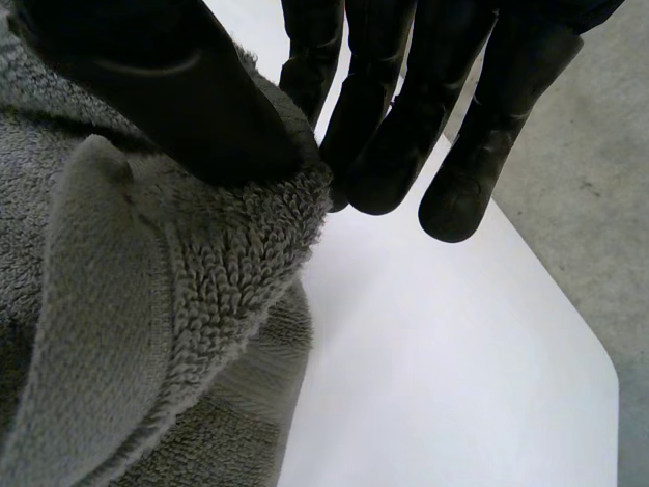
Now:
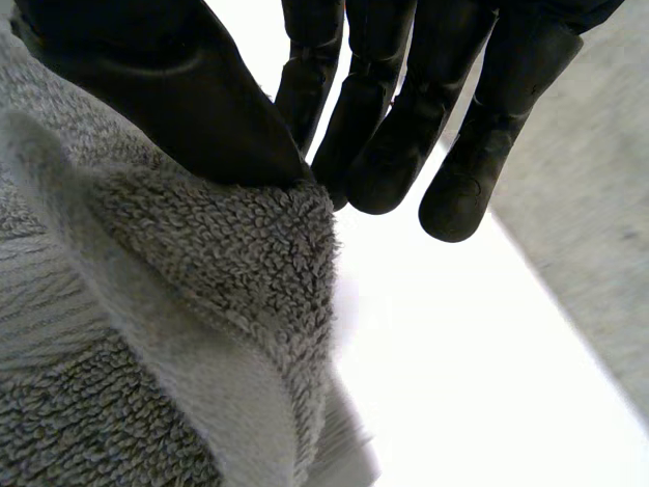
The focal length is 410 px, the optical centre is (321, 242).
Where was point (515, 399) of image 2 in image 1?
[487, 323]
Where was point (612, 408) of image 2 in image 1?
[568, 327]
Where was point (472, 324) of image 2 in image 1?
[452, 267]
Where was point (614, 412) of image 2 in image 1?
[570, 331]
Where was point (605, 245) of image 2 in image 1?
[566, 193]
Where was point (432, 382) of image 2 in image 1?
[421, 313]
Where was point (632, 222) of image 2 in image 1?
[588, 173]
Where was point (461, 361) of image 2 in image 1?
[443, 297]
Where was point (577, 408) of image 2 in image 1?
[539, 328]
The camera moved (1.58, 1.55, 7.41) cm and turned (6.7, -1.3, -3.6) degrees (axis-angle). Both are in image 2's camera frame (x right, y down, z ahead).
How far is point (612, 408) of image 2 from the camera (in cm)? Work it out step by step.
Match in image 1: (568, 327)
Lens distortion: small
Corrected for the turn = (568, 327) rotated by (-6.7, 1.3, 3.6) degrees = (582, 397)
Shift in x = 582 - 612 = -30 px
Pixels from centre = 582 - 321 = 261 px
Depth = (focal length * move right - pixels from centre * move ahead) / shift = (410 * 1.58 - 261 * 7.41) / (-30) = (647.8 - 1934.01) / (-30) = -1286.21 / (-30) = 42.9 cm
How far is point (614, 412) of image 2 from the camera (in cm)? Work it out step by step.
Match in image 1: (570, 331)
Lens distortion: small
Corrected for the turn = (570, 331) rotated by (-6.7, 1.3, 3.6) degrees = (584, 401)
Shift in x = 584 - 614 = -30 px
Pixels from centre = 584 - 321 = 263 px
Depth = (focal length * move right - pixels from centre * move ahead) / shift = (410 * 1.58 - 263 * 7.41) / (-30) = (647.8 - 1948.83) / (-30) = -1301.03 / (-30) = 43.4 cm
